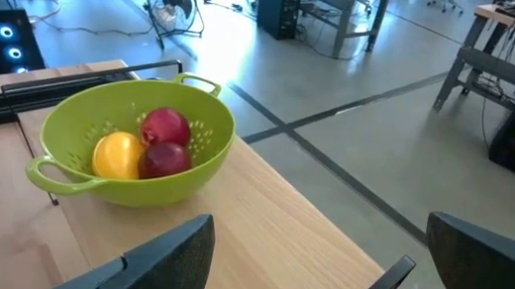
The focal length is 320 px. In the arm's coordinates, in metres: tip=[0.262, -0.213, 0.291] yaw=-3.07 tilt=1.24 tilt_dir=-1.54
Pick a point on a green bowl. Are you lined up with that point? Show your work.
Green bowl: at (161, 191)
Going straight down, the gripper lands: below the picture
Offset right in the picture ≈ -0.103 m
Offset up in the picture ≈ 0.107 m
Picture right, in the arm's axes = (cos(yaw), sin(yaw)) = (cos(-3.07), sin(-3.07)) = (-0.997, -0.072)
Picture up, in the arm's axes = (-sin(yaw), cos(yaw)) = (0.072, -0.997)
Move = offset right * picture right + offset up * picture up = -0.103 * (-0.997, -0.072) + 0.107 * (0.072, -0.997) = (0.110, -0.099) m
Target = tip + move = (0.262, -0.213) + (0.110, -0.099) = (0.372, -0.312) m
Distance to move = sqrt(0.110^2 + (-0.099)^2) = 0.148 m
Lined up (within 0.02 m)? 0.148 >= 0.02, so no
